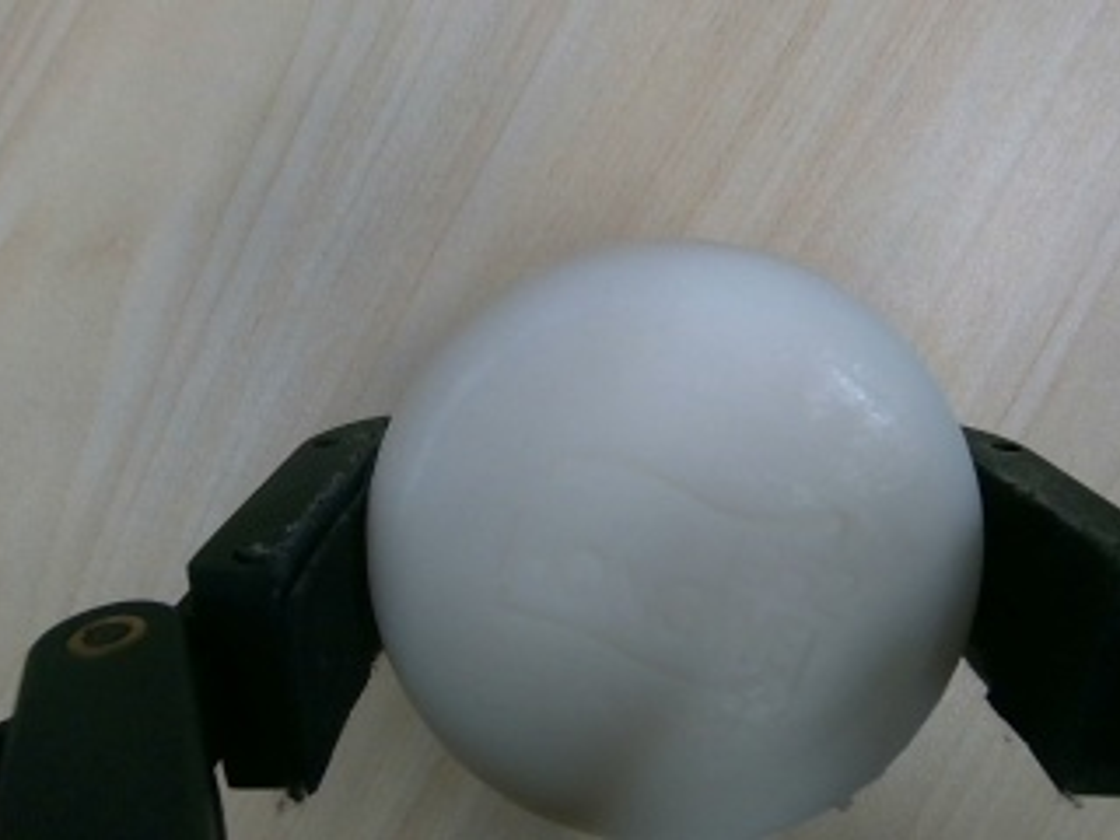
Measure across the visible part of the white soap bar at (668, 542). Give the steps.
Real size ≈ 6.1 cm
Opposite edges: (369, 542), (978, 542)
Size in the image = 978 − 369 = 609 px
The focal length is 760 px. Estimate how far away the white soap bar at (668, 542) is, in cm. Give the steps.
Depth = focal length × real size ÷ size in the image = 760 × 6.1 ÷ 609 = 7.6 cm
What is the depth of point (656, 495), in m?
0.071
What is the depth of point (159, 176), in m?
0.134
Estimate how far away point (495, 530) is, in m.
0.073
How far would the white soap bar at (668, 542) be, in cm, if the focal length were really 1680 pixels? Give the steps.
Depth = focal length × real size ÷ size in the image = 1680 × 6.1 ÷ 609 = 16.8 cm
